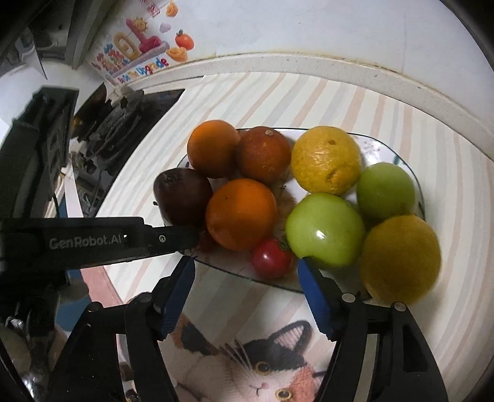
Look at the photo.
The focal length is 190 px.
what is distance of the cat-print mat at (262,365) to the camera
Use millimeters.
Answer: Roughly 139 millimeters
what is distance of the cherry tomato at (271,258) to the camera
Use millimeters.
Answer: Roughly 136 millimeters
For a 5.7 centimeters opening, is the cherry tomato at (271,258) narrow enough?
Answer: Yes
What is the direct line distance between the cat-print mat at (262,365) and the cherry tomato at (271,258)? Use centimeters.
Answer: Roughly 11.3 centimeters
